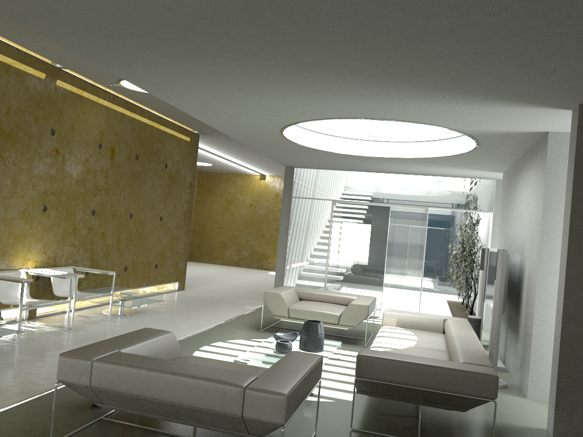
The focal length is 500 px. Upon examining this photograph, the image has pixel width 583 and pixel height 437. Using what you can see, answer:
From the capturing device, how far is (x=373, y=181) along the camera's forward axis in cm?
951

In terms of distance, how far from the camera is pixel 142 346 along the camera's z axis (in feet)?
11.7

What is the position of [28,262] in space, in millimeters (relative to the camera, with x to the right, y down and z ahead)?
(-3330, 552, 6398)

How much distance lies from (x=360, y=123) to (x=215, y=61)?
3236 millimetres

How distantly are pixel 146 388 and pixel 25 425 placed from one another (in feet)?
3.60

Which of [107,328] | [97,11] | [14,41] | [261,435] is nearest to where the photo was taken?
[261,435]

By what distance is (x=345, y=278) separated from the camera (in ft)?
31.2

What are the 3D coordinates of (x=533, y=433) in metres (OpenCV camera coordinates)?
(1.96, 1.75, 4.09)

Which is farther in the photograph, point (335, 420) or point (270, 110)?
point (270, 110)

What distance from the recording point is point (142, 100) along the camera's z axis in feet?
26.4

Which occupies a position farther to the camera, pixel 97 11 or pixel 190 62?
pixel 190 62

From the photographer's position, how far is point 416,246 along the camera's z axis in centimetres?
922

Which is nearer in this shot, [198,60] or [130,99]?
[198,60]

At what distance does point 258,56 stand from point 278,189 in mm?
13783

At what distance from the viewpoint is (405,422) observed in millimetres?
4080

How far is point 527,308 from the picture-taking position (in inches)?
213

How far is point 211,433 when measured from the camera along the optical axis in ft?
11.6

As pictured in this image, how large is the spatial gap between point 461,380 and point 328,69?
2484 millimetres

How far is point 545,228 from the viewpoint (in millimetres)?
5080

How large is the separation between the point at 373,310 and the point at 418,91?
4.08m

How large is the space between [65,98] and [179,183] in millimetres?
3476

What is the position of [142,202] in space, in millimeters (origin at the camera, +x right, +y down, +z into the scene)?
(-2607, -283, 8806)

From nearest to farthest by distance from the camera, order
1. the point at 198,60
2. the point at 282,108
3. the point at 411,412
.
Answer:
the point at 198,60, the point at 411,412, the point at 282,108
